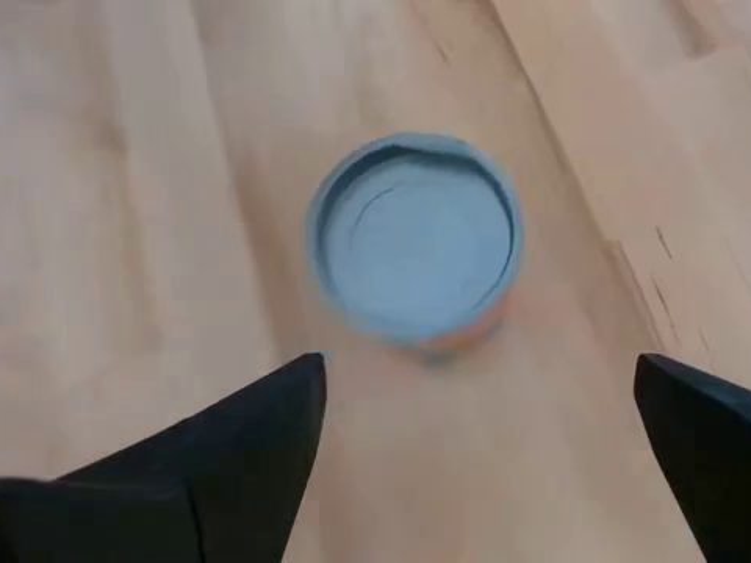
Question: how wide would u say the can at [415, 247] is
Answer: 6 cm

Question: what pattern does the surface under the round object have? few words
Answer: wood grain with dark streaks

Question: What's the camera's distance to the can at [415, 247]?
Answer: 15 cm

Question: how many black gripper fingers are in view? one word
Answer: Two

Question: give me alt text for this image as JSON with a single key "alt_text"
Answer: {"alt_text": "A round container with a blue rimmed top on a light wooden surface, between two black gripper fingers"}

